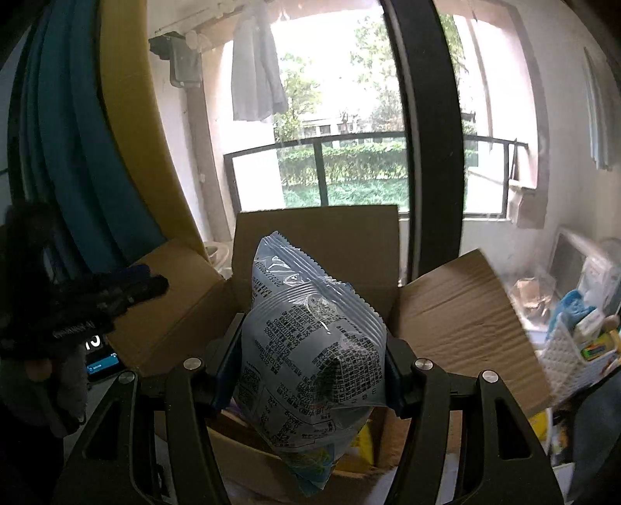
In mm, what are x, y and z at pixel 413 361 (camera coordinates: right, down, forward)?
(41, 41, 79)

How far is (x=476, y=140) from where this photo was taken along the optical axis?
1304 millimetres

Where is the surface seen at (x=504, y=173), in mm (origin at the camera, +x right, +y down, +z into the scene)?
(1527, -617, 1307)

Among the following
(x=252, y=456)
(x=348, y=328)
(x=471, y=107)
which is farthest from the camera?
(x=471, y=107)

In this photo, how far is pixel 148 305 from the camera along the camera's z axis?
0.840 ft

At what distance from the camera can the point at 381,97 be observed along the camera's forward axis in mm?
1348

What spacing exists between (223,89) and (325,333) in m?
1.944

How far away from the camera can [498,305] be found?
5.88 inches

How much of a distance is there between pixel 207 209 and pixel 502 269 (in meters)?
2.476

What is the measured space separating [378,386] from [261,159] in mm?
1857

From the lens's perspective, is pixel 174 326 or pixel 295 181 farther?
pixel 295 181

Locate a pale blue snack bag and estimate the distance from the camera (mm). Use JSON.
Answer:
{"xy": [310, 349], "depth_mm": 74}

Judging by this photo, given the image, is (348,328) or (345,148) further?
(345,148)

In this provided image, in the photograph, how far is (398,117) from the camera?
139.5 cm

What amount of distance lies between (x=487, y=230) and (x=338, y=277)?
172.1 centimetres

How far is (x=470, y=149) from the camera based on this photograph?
1355 millimetres

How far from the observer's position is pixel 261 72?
824 mm

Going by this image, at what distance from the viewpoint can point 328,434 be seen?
0.073 meters
